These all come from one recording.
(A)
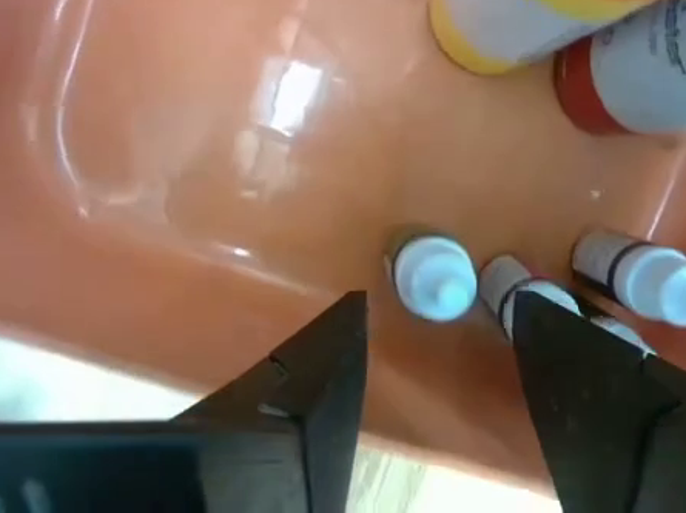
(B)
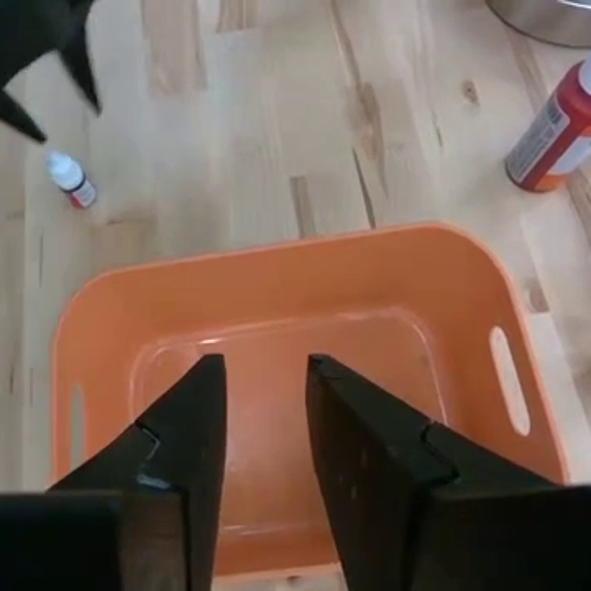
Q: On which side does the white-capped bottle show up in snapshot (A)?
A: right
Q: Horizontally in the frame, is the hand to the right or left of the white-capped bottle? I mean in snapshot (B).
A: right
